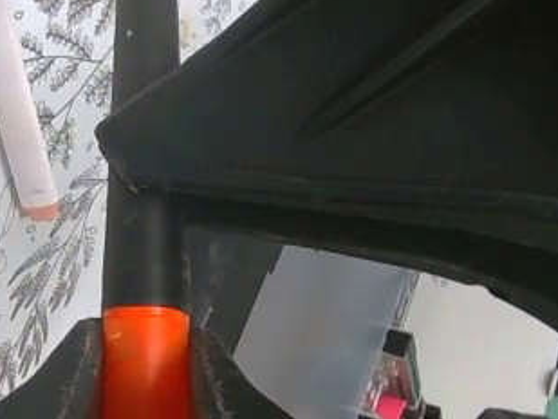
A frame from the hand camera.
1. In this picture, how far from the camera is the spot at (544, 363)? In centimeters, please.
Approx. 222.3 cm
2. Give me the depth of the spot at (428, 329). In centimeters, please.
Approx. 227.6 cm
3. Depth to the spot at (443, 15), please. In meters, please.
Approx. 0.126 m
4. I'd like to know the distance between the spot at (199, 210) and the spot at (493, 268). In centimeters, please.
Approx. 6.0 cm
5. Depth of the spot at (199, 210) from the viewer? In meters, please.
Approx. 0.148 m
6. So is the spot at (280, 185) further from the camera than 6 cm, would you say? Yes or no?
Yes
